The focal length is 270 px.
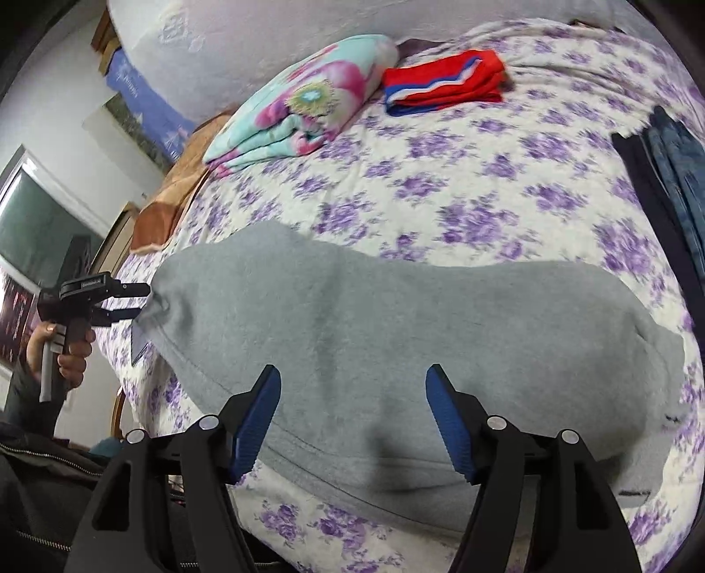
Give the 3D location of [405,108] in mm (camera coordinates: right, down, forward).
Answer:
(95, -348, 398)

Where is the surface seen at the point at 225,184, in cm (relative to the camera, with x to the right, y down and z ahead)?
(-30.9, -28.1, 56.3)

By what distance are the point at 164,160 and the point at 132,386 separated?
154.0 cm

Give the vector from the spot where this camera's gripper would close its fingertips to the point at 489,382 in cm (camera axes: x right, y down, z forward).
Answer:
(9.8, 2.3, 4.4)

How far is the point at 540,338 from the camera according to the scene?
6.52 inches

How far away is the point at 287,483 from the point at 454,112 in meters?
0.547

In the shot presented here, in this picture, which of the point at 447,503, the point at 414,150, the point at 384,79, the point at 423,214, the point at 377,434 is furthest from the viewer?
the point at 384,79

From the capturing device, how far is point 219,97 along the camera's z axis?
0.733m

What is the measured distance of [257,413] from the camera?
0.290 ft

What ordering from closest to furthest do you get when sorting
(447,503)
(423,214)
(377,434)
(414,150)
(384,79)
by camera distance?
(447,503), (377,434), (423,214), (414,150), (384,79)

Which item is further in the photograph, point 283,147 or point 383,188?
point 283,147

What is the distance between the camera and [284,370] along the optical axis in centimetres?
24.9

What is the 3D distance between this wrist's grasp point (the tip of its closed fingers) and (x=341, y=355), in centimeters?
10.9

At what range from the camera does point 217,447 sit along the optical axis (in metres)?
0.068

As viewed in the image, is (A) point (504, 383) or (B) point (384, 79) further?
(B) point (384, 79)

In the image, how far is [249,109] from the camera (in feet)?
1.645

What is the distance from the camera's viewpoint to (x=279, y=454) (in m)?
0.214

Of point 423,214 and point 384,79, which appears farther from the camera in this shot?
point 384,79

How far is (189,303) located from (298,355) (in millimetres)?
196

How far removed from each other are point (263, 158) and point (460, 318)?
0.523m

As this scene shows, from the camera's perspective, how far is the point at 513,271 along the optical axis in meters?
0.198

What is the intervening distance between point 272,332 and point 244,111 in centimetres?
58.7

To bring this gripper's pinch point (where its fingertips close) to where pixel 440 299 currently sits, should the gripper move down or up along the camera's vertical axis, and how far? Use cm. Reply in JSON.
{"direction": "up", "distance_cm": 3.7}

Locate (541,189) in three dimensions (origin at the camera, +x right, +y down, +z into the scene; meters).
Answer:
(0.205, -0.120, 0.225)

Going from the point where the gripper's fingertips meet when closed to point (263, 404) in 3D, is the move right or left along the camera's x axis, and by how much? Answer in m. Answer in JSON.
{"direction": "left", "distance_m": 0.036}

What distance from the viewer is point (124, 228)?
119.4 cm

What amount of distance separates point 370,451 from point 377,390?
50 mm
